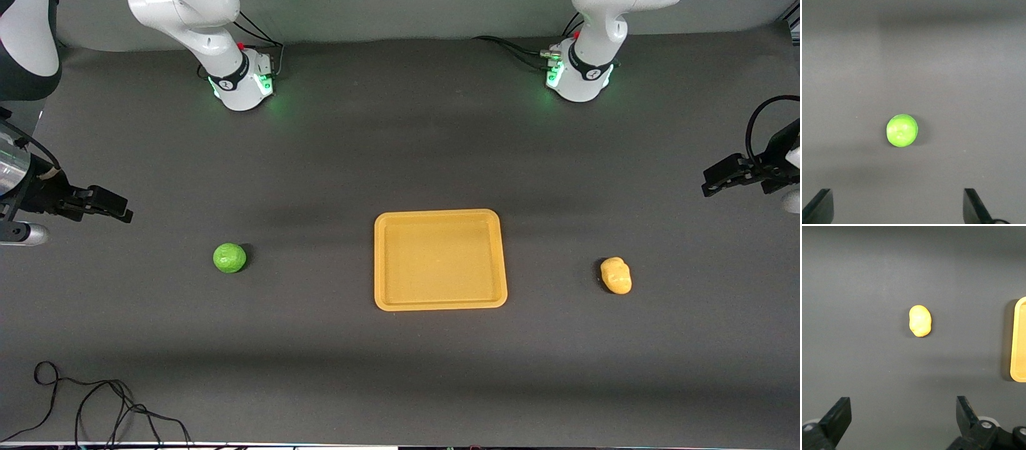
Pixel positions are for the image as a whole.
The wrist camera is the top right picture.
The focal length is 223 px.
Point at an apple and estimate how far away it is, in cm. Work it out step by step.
Location: (902, 131)
Endpoints: (902, 114), (902, 147)
Size in pixels = 147 − 114 = 33 px
Real size ≈ 7.5 cm
Depth = focal length × real size / size in pixels = 223 × 7.5 / 33 = 50.7 cm
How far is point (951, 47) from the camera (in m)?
0.539
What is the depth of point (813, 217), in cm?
12.1
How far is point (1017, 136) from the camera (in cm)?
56.9
